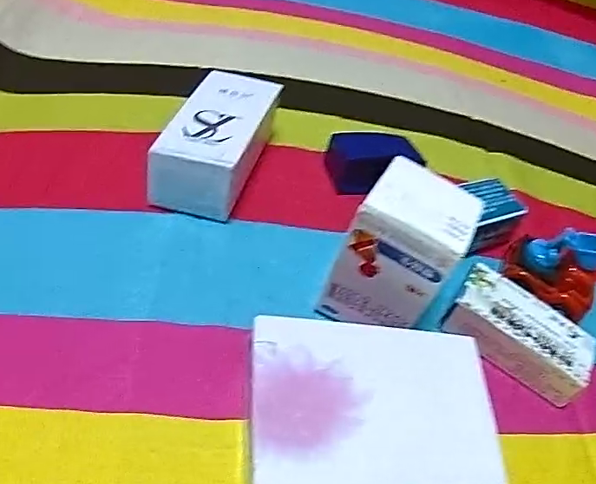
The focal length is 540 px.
d(the surface at (x=146, y=426), the surface at (x=340, y=380))	0.08 meters
camera-to-surface at (x=70, y=343) distance	0.20 meters
sensor-to-surface at (x=56, y=30) distance	0.36 meters
the surface at (x=146, y=426) depth estimate	0.19 meters
d_depth(the surface at (x=271, y=22), the surface at (x=474, y=402))	0.26 meters
lens-to-surface at (x=574, y=330) distance	0.23 meters
measured depth of the surface at (x=340, y=380)	0.17 meters
